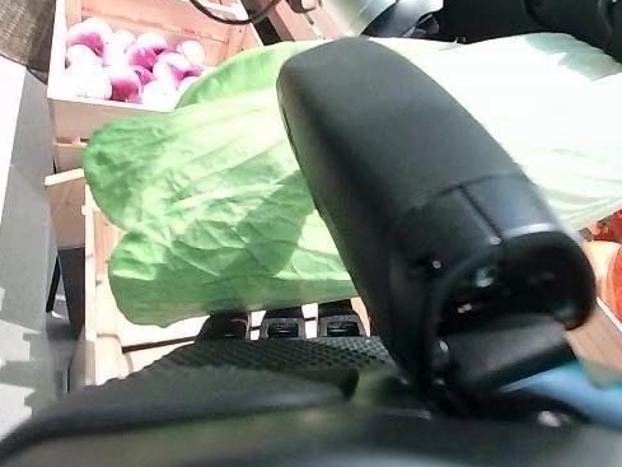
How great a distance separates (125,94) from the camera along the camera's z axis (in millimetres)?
669

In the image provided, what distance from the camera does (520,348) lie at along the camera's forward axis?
0.171ft

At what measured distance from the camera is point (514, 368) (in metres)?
0.05

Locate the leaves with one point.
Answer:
(214,213)

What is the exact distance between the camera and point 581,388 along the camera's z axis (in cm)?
5.1
